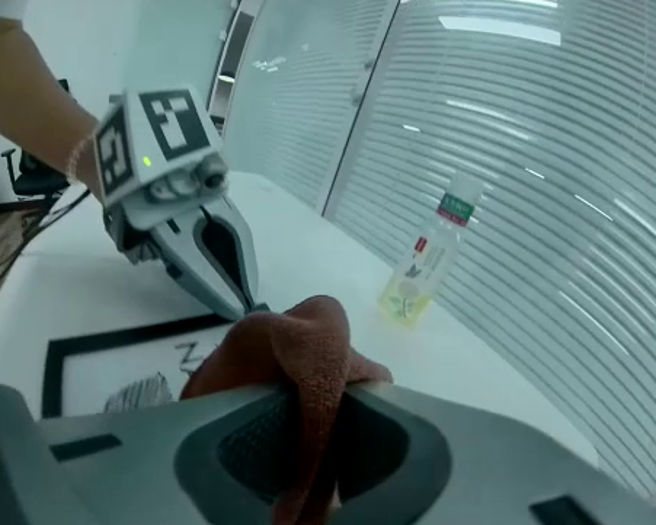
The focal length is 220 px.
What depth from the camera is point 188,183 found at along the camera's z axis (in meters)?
0.15

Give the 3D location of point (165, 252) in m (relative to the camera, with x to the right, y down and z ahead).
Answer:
(-0.125, -0.009, 0.146)

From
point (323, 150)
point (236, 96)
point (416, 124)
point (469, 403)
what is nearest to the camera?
point (469, 403)

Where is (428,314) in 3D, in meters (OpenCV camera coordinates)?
(0.170, 0.088, 0.349)

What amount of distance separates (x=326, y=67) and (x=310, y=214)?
0.47 meters

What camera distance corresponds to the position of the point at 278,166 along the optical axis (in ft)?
2.52

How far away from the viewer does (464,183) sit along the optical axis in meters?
0.22

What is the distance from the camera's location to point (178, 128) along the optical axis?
0.416 ft

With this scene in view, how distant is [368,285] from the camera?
36.2cm

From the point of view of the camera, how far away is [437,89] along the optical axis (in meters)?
0.35

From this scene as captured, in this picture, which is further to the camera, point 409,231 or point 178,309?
point 409,231

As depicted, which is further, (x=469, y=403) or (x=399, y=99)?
(x=399, y=99)

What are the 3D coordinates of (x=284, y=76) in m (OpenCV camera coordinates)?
(-0.163, -0.721, 0.698)

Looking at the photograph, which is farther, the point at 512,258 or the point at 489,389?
the point at 512,258

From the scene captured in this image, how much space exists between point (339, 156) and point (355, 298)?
15.44 inches

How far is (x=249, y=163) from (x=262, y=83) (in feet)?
1.23

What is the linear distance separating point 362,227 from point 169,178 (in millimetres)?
444

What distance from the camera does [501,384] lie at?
0.805 ft

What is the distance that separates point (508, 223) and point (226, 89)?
2674 millimetres

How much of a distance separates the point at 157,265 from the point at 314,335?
25.7 centimetres

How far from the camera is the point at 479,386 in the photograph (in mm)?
233

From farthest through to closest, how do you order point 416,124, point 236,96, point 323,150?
point 236,96 → point 323,150 → point 416,124

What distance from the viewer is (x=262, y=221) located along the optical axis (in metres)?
0.45
